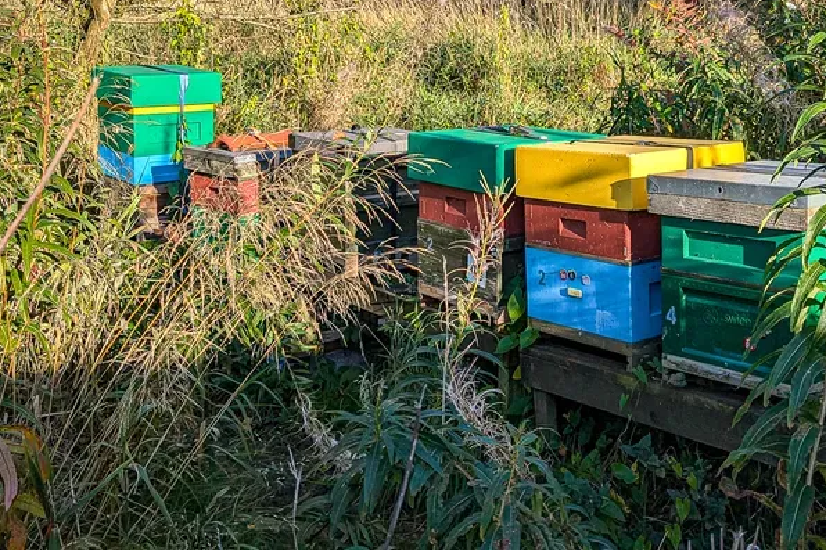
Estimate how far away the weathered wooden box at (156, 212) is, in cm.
621.1
